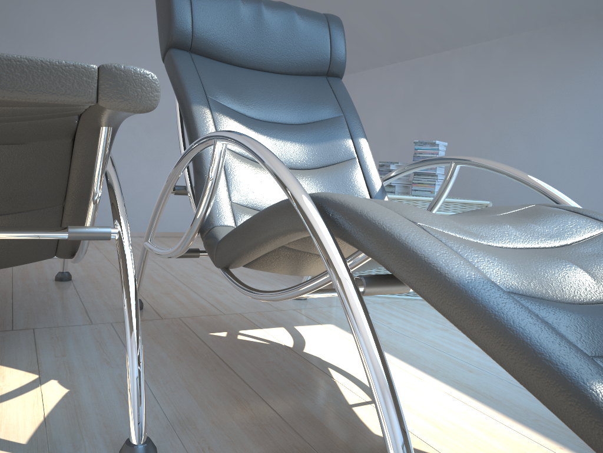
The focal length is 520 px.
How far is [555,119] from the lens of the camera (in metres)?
2.91

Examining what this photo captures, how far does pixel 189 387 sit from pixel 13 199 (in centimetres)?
64

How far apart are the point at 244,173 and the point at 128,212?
2.78 m

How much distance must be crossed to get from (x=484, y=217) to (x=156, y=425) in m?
0.85

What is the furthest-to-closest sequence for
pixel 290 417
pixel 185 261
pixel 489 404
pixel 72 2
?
pixel 72 2, pixel 185 261, pixel 489 404, pixel 290 417

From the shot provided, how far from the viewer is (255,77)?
192cm

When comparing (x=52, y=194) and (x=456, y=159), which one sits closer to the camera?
(x=52, y=194)

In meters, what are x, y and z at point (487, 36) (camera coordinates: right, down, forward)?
(1.17, -1.19, 3.29)

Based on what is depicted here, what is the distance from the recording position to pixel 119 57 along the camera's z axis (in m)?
3.95

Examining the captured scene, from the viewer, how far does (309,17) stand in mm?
2057

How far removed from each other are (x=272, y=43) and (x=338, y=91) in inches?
12.3

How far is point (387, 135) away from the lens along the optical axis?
4205 mm

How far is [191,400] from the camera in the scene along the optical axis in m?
1.31

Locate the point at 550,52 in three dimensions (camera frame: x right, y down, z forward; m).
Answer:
(1.40, -0.98, 2.94)

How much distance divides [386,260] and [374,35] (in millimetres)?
3510

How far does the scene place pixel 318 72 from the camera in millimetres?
2068

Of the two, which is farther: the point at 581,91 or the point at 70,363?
the point at 581,91

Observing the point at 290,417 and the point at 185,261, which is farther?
the point at 185,261

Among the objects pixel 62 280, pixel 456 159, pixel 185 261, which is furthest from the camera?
pixel 185 261

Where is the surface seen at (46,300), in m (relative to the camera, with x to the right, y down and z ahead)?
(-1.04, 0.30, 2.13)

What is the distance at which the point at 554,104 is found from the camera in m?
2.91

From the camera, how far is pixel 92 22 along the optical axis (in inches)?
151

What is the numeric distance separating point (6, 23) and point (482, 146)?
331 centimetres
